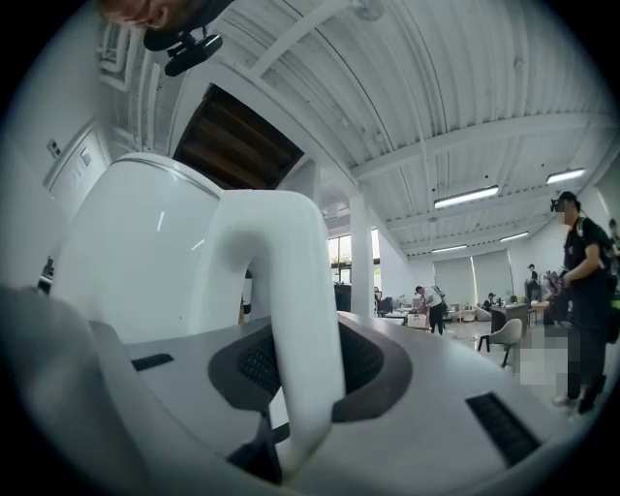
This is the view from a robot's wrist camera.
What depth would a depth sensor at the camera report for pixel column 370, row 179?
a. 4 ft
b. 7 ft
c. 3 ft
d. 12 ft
b
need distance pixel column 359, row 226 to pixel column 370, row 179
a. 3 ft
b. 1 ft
a
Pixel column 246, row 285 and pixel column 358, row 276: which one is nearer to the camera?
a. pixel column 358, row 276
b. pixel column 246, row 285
b
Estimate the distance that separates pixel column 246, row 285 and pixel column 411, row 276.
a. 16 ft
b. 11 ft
a
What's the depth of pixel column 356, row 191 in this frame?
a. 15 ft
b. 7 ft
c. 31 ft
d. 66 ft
b
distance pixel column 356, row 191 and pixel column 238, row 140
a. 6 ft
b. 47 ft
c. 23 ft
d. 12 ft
a
